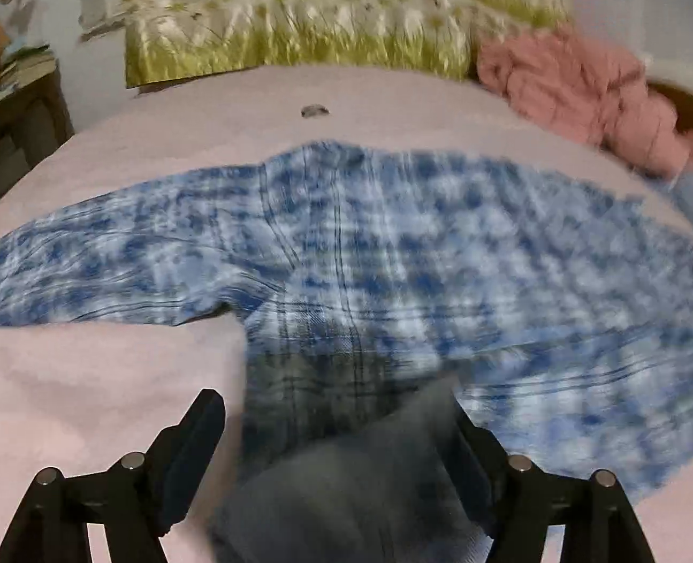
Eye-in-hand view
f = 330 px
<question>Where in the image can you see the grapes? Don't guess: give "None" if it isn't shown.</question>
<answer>None</answer>
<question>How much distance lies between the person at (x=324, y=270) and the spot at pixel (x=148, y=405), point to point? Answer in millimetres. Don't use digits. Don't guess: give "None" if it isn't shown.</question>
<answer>None</answer>
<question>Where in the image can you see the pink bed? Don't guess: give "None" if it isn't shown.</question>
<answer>(x=58, y=405)</answer>
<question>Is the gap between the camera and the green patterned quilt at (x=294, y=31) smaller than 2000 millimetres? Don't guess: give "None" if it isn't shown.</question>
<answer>Yes.</answer>
